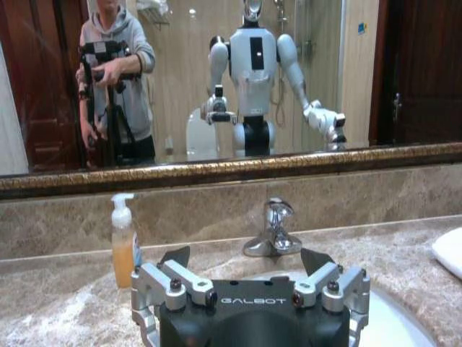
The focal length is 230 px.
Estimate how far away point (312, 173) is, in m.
0.537
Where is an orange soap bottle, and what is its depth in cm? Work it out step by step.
Location: (123, 242)
Endpoints: (111, 241), (137, 239)
Apparent size = √((137 − 111)² + (241 − 239)²) = 26 px
Actual size ≈ 4.2 cm
Depth = focal length × actual size ÷ apparent size = 230 × 4.2 ÷ 26 = 37.2 cm
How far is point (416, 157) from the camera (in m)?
0.551
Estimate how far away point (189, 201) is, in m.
0.523
